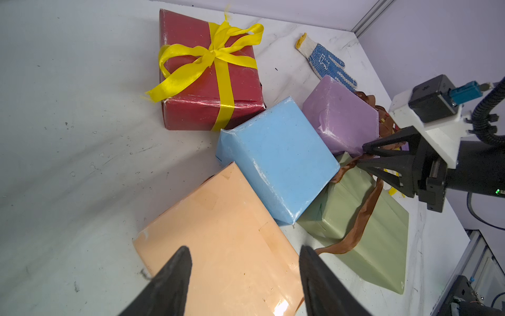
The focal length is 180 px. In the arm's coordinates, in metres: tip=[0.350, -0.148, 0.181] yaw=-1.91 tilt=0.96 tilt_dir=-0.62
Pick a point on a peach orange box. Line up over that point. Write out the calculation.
Peach orange box: at (218, 240)
Where the gripper would land: (212, 250)
Error right in the image ≈ 0.006 m
Error up in the image ≈ 0.009 m
Image right, in the arm's axes = (cos(yaw), sin(yaw)) = (cos(-1.91), sin(-1.91)) = (-0.333, -0.943)
Image up, in the arm's axes = (-sin(yaw), cos(yaw)) = (0.943, -0.333)
Move = error right × image right + error up × image up = 0.006 × (-0.333, -0.943) + 0.009 × (0.943, -0.333) = (0.006, -0.009) m
Goal = tip + move = (0.350, -0.148) + (0.006, -0.009) = (0.356, -0.157) m
Length of the move = √(0.006² + (-0.009)²) = 0.011 m
Lined up already (within 0.02 m)? 0.011 < 0.02, so yes
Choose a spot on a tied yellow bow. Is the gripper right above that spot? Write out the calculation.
Tied yellow bow: at (210, 54)
Where the gripper would land: (212, 250)
Error right in the image ≈ -0.028 m
Error up in the image ≈ 0.211 m
Image right, in the arm's axes = (cos(yaw), sin(yaw)) = (cos(-1.91), sin(-1.91)) = (-0.333, -0.943)
Image up, in the arm's axes = (-sin(yaw), cos(yaw)) = (0.943, -0.333)
Move = error right × image right + error up × image up = -0.028 × (-0.333, -0.943) + 0.211 × (0.943, -0.333) = (0.208, -0.044) m
Goal = tip + move = (0.350, -0.148) + (0.208, -0.044) = (0.558, -0.192) m
Length of the move = √(0.208² + (-0.044)²) = 0.213 m
Lined up (within 0.02 m)? 0.213 ≥ 0.02, so no
